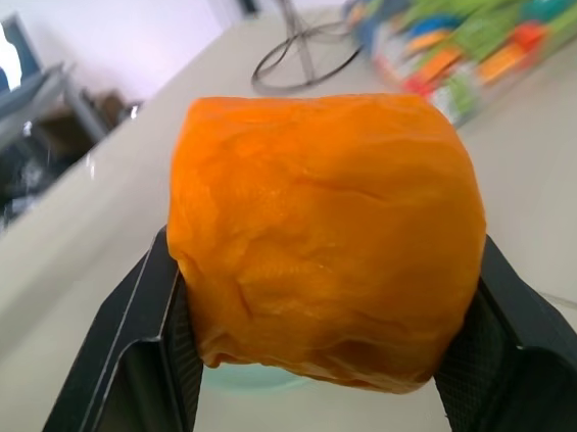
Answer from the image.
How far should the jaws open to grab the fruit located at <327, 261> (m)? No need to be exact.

0.05 meters.

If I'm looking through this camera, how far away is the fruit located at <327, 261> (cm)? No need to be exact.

6 centimeters.

